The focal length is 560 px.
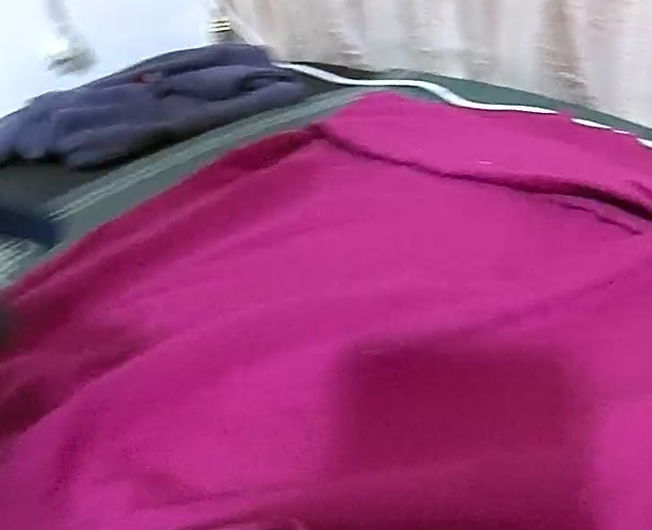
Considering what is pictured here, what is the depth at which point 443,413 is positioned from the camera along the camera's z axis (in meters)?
0.197

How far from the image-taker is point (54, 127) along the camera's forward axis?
0.559 metres

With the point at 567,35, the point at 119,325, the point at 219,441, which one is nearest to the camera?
the point at 219,441

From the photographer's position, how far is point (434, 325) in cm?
23.3

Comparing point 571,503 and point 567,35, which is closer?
point 571,503

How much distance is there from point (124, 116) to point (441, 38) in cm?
40.3

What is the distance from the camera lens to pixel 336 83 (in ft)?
2.356

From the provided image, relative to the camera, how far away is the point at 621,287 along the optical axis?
260 mm

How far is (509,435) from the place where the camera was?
7.21 inches

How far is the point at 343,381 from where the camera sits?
21.3 cm

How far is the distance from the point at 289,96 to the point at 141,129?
169 millimetres

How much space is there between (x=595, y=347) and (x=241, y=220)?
22.2cm

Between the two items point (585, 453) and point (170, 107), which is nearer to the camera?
point (585, 453)

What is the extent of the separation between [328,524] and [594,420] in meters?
0.112

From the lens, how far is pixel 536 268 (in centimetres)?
27.7

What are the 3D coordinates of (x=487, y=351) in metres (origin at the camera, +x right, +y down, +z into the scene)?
(0.067, 0.035, 0.225)

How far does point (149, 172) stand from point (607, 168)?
1.217 feet

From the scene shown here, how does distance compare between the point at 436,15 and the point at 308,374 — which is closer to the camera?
the point at 308,374

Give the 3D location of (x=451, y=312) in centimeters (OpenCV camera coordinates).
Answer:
(5.4, 2.1, 24.0)

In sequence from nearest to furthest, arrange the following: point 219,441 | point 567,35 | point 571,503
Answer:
point 571,503 → point 219,441 → point 567,35

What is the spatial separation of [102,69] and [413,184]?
0.736m

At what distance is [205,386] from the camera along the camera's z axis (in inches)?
8.44

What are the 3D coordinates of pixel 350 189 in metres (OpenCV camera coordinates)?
(0.015, -0.050, 0.377)
